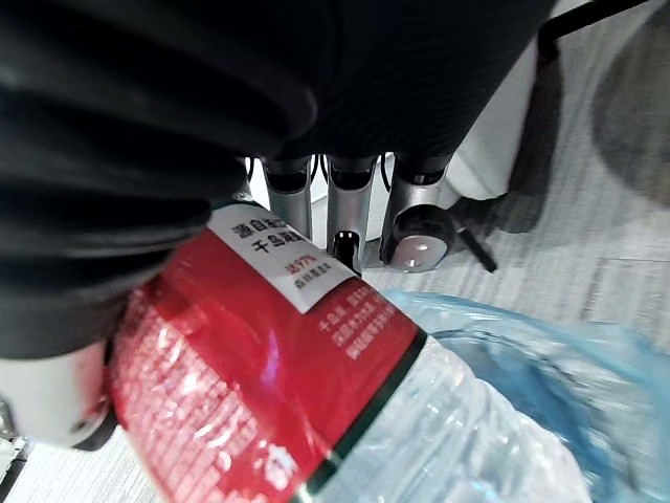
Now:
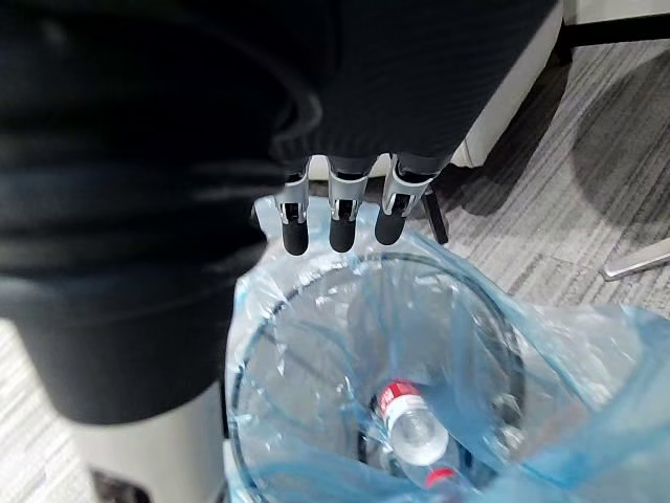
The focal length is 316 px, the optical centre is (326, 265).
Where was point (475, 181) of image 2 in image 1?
[504, 199]
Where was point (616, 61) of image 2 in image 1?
[605, 39]
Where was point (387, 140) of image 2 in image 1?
on the gripper
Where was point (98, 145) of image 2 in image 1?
on the gripper
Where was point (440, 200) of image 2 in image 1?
[474, 228]
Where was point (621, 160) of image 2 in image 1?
[650, 137]
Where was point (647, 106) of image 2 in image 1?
[656, 74]
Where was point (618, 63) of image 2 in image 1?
[608, 40]
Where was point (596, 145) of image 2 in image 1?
[617, 129]
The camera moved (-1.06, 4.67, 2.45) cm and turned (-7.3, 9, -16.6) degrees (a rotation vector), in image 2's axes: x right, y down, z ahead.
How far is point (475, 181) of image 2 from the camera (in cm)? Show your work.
Match in image 1: (504, 199)
Lens distortion: small
With the camera's turn undone = (504, 199) rotated by (7.3, -9, 16.6) degrees = (463, 208)
Disparity in y = 208 - 181 = 27 px
Pixels from centre = 208 - 265 = -57 px
Depth = (focal length * move down - pixels from centre * move ahead) / disparity = (316 * 4.67 - (-57) * 2.45) / 27 = (1475.72 - (-139.65)) / 27 = 1615.37 / 27 = 59.8 cm
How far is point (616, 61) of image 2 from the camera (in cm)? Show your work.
Match in image 1: (605, 39)
Lens distortion: too large to triangulate
Estimated depth ≈ 60.6 cm
